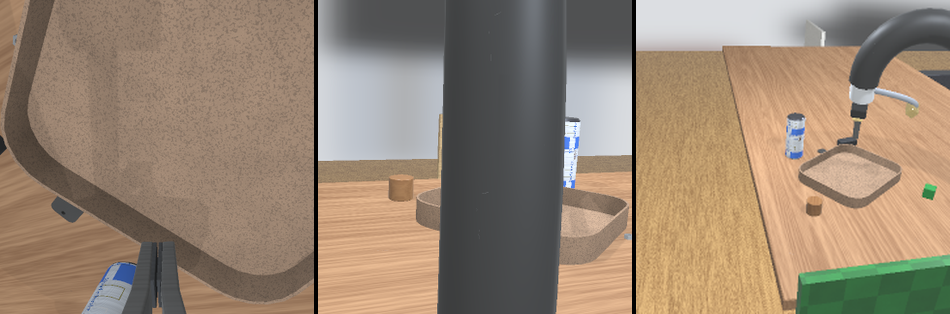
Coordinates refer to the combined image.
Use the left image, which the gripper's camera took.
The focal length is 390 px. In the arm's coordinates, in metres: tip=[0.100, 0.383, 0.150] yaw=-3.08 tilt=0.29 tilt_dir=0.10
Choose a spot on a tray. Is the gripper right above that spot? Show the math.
Tray: pixel (236, 109)
Going straight down, the gripper lands at: (220, 122)
Error right in the picture: about 0.011 m
Error up in the picture: about 0.010 m
Picture right, in the arm's axes = (cos(yaw), sin(yaw)) = (cos(-3.08), sin(-3.08)) = (-0.998, -0.062)
Picture up, in the arm's axes = (-sin(yaw), cos(yaw)) = (0.062, -0.998)
Move = error right * picture right + error up * picture up = 0.011 * (-0.998, -0.062) + 0.010 * (0.062, -0.998) = (-0.010, -0.011) m
New position = tip + move = (0.100, 0.383) + (-0.010, -0.011) = (0.090, 0.372) m
Distance to move = sqrt((-0.010)^2 + (-0.011)^2) = 0.015 m
Lined up (within 0.02 m)? 0.015 < 0.02, so yes
